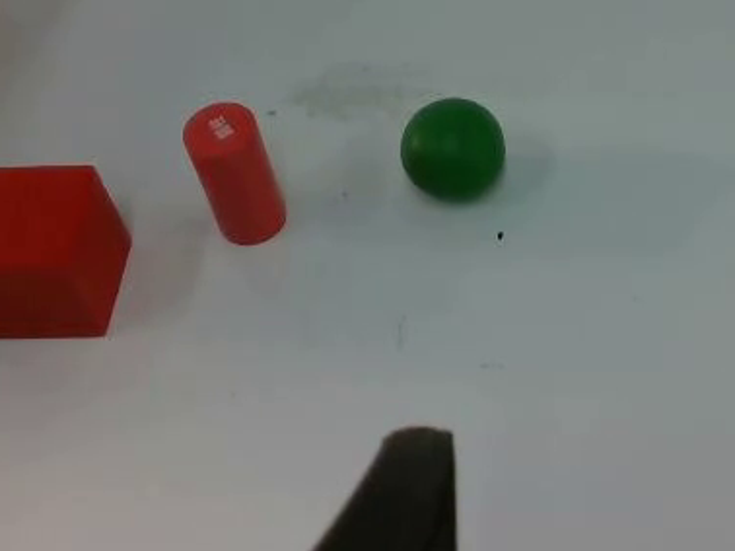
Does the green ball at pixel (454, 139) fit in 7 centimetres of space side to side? yes
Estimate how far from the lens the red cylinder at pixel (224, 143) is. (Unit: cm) Approximately 46.5 centimetres.
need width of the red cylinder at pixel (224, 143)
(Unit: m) Something like 0.028 metres.
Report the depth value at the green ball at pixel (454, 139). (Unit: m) Estimated at 0.494 metres.
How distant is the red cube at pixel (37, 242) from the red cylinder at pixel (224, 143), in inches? 3.1 inches or so.
